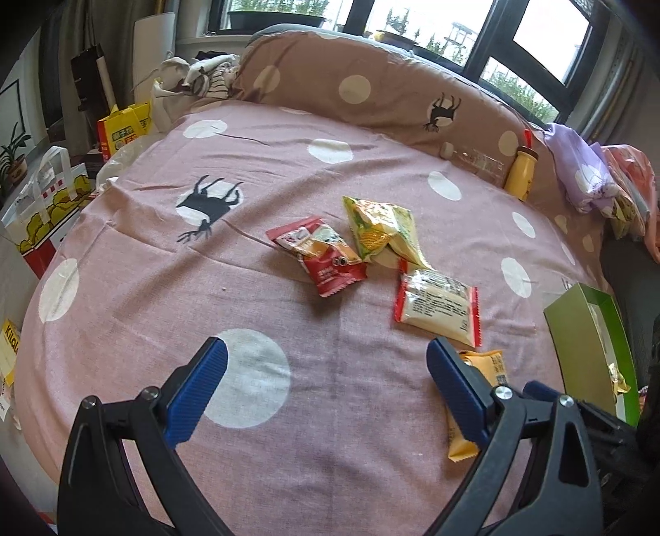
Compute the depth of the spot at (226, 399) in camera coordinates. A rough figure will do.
About 0.14 meters.
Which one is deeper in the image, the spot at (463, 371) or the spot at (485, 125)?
The spot at (485, 125).
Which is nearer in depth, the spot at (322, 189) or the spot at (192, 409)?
The spot at (192, 409).
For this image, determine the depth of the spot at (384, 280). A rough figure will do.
About 0.23 meters.
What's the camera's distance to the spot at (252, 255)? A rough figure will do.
About 0.21 meters.
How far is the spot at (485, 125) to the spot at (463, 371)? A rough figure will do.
About 0.61 meters.
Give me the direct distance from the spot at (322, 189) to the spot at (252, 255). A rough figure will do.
About 0.12 meters.
